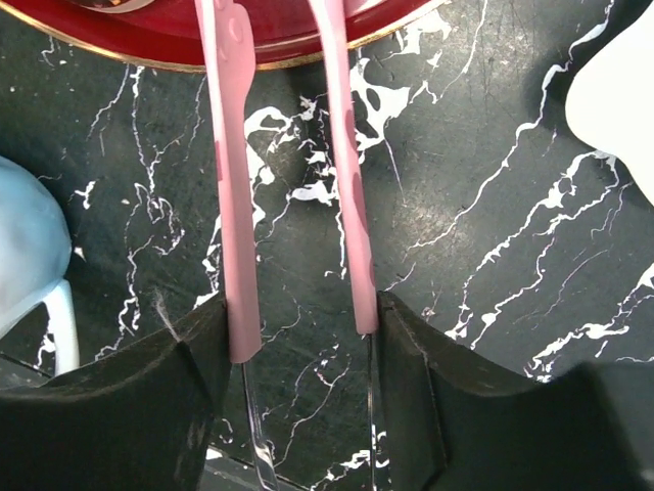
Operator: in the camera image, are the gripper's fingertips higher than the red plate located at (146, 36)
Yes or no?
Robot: no
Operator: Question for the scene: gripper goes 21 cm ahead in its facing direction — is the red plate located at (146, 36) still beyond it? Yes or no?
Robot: no
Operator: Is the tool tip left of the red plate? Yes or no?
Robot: no
